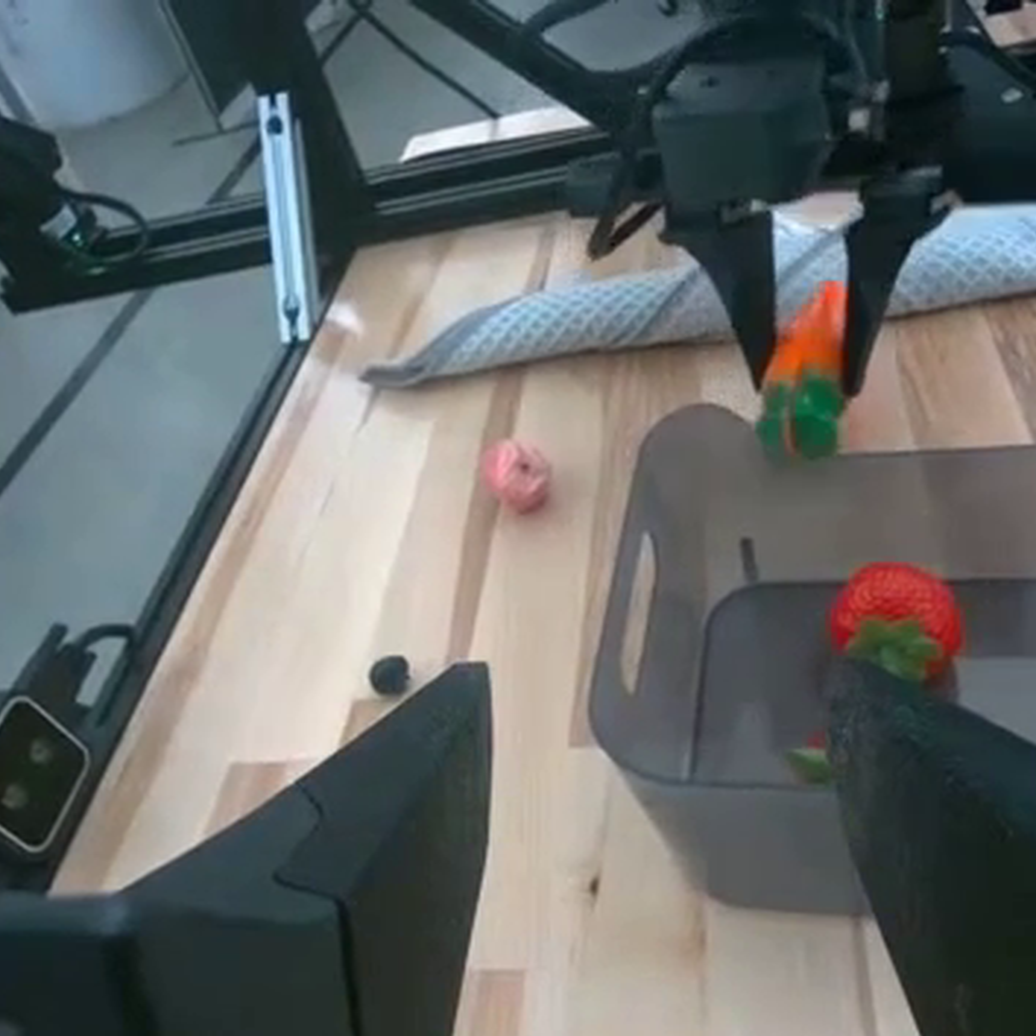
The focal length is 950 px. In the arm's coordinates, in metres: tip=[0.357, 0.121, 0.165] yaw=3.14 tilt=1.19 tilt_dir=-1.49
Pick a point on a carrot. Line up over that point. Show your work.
Carrot: at (803, 352)
Spot straight below the gripper: below the picture
Gap right in the picture ≈ 0.054 m
Gap up in the picture ≈ 0.248 m
Picture right, in the arm's axes = (cos(yaw), sin(yaw)) = (cos(3.14), sin(3.14)) = (-1.000, 0.002)
Picture up, in the arm's axes = (-sin(yaw), cos(yaw)) = (-0.002, -1.000)
Move = gap right × picture right + gap up × picture up = 0.054 × (-1.000, 0.002) + 0.248 × (-0.002, -1.000) = (-0.054, -0.248) m
New position = tip + move = (0.357, 0.121) + (-0.054, -0.248) = (0.303, -0.127) m
Length of the move = √((-0.054)² + (-0.248)²) = 0.254 m
Lined up to begin with (within 0.02 m)? 0.254 ≥ 0.02, so no
